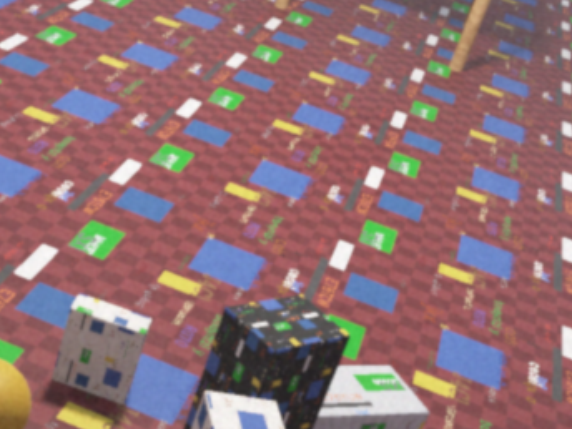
Prompt: Which one is farther, camera-wise: point column 481, row 165 or point column 318, row 389?
Response: Point column 481, row 165, it's more distant.

Prompt: Given 700 millimeters, is the box at column 100, row 348 nearer the camera than that?
Response: No.

Prompt: Please report the distance between the lens and point column 298, row 323.
Response: The depth is 979 millimeters.

Prompt: Which one is closer up, point column 280, row 408 or point column 378, row 358?
Response: I'd say point column 280, row 408.

Prompt: For this image, determine the depth of point column 268, row 351.
Response: The depth is 932 millimeters.

Prompt: Could you work out the distance between point column 268, row 351 and the box at column 100, row 348?
Response: Straight line: 205 millimeters.

